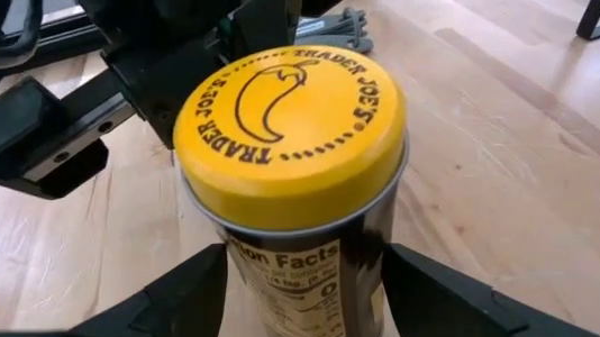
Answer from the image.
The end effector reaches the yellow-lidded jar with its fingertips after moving 0.7 centimetres left, 4.5 centimetres up and 2.5 centimetres back.
